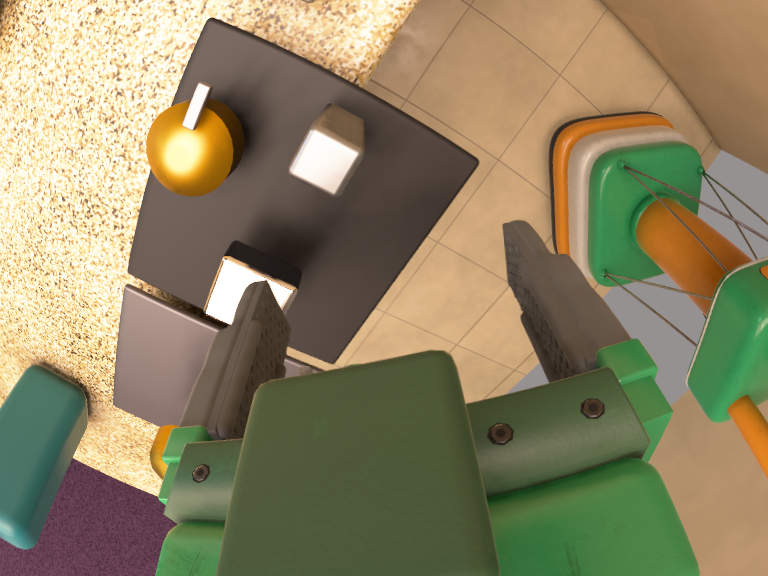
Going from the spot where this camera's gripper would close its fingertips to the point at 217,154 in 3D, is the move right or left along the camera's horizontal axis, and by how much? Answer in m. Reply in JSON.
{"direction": "left", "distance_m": 0.072}

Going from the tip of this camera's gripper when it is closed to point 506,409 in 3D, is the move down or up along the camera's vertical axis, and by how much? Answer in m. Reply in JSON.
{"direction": "down", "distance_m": 0.026}

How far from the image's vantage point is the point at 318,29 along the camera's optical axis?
18.9 cm

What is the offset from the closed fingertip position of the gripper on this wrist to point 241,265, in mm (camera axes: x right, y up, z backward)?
(-68, 7, -17)

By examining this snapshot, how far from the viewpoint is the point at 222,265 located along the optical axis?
17.4 cm

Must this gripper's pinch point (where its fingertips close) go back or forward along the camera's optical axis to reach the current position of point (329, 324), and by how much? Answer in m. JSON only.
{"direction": "forward", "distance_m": 0.095}

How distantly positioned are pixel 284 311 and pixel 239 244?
0.131ft

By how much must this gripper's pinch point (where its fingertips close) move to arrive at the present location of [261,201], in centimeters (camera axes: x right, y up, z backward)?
(-6.8, 4.3, -4.5)

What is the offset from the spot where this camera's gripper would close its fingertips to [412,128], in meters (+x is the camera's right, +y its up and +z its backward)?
(0.012, 0.076, -0.027)

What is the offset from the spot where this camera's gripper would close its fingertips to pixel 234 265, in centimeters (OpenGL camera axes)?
(-7.1, 0.7, -1.6)

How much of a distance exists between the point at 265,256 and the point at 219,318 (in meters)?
0.041

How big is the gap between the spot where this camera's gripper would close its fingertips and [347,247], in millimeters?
71

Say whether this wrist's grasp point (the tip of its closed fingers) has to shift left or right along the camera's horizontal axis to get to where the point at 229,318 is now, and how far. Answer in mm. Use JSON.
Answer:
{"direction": "left", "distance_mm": 81}

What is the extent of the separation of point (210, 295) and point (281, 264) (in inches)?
1.55

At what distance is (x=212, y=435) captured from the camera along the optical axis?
0.095 metres

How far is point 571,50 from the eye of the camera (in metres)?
0.915

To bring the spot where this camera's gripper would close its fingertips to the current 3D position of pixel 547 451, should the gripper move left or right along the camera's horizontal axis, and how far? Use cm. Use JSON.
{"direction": "right", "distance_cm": 2.5}

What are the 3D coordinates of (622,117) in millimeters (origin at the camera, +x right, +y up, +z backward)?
(685, 490, -920)

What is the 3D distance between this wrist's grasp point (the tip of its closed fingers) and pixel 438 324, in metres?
1.330

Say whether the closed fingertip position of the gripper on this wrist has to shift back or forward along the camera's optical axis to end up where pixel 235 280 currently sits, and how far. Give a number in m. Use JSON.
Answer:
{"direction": "forward", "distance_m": 0.020}
